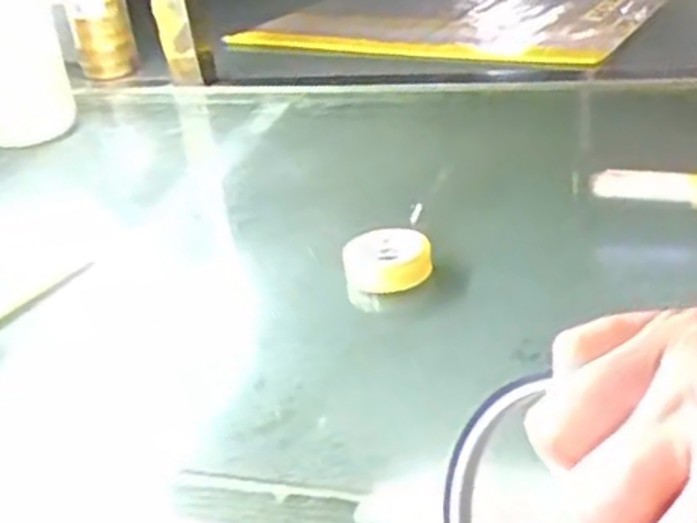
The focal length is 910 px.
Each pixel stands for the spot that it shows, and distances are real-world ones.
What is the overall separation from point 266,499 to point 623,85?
467 mm

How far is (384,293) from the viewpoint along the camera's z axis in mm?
448

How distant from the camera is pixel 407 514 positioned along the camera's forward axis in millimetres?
322

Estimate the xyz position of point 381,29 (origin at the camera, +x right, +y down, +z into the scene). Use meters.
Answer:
(0.032, -0.224, 0.878)

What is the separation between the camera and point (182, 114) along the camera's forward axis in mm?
749

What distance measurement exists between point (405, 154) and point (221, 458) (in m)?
0.30

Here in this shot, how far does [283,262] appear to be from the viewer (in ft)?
1.60

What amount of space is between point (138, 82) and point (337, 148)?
298 mm

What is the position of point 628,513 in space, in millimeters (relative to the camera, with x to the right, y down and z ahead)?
(62, 56, 201)

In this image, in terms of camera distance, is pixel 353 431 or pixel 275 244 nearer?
pixel 353 431

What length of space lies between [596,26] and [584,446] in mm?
680

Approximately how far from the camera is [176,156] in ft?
2.17

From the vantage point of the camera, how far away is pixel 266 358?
1.343 ft

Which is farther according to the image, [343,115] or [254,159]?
[343,115]

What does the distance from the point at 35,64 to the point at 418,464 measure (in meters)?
0.76

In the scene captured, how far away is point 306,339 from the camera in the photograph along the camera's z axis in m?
0.43

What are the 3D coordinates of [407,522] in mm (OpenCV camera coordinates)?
(21, 91, 318)

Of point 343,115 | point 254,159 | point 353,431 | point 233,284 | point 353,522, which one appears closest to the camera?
point 353,522

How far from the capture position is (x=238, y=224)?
21.29 inches

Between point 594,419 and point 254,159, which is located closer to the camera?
point 594,419

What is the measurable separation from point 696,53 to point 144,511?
161.0 centimetres

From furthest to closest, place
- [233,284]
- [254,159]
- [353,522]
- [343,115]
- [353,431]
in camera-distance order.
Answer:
[343,115] > [254,159] > [233,284] > [353,431] > [353,522]

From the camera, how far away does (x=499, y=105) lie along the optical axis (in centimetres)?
66.2
